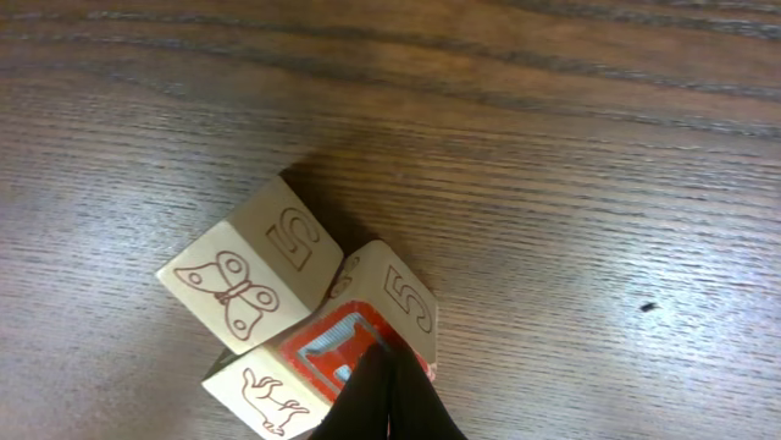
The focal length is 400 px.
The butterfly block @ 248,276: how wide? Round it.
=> About 4 centimeters.
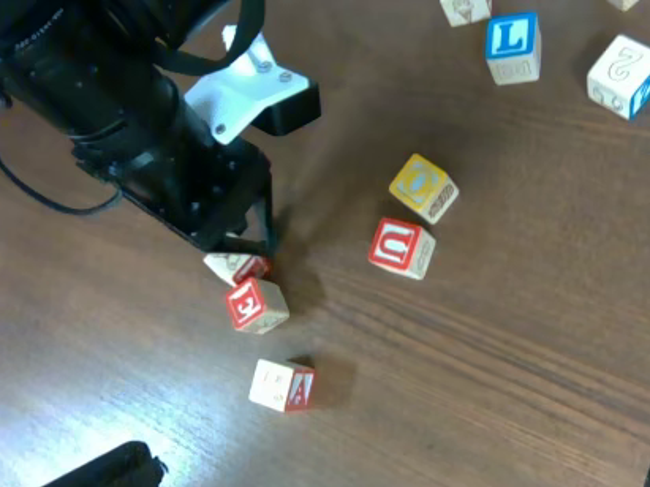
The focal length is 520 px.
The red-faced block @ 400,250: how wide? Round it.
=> About 4 centimeters.
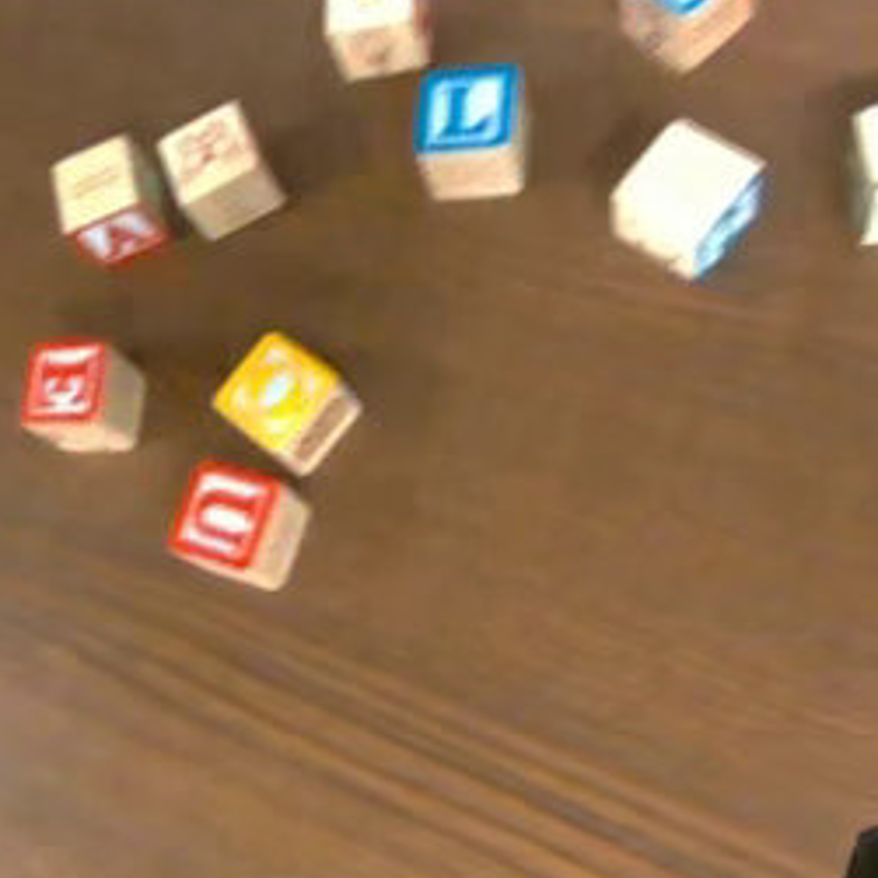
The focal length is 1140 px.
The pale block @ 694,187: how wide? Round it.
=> About 4 centimeters.
